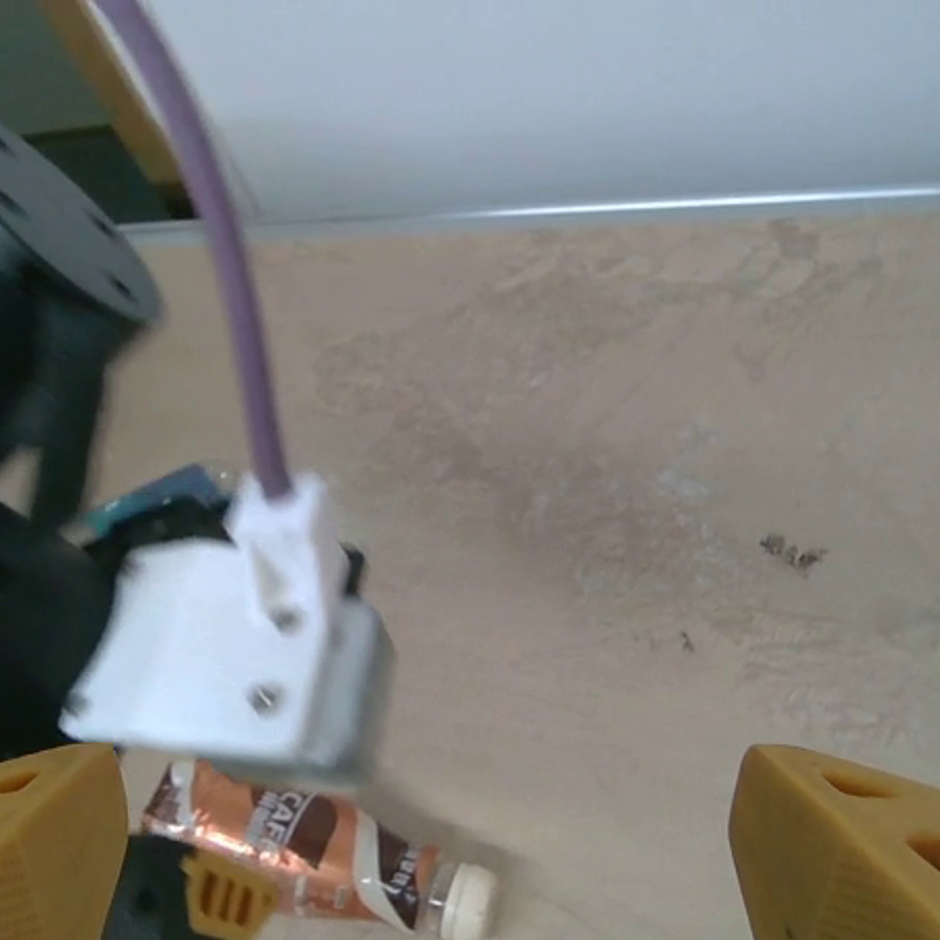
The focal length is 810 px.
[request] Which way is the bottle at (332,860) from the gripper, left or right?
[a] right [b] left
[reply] b
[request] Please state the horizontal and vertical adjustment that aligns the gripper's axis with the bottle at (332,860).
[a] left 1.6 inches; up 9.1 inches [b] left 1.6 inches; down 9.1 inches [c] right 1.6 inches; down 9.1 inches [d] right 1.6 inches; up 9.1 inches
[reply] b
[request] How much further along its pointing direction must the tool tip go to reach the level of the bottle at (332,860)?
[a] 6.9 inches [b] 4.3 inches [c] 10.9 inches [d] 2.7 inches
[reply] a
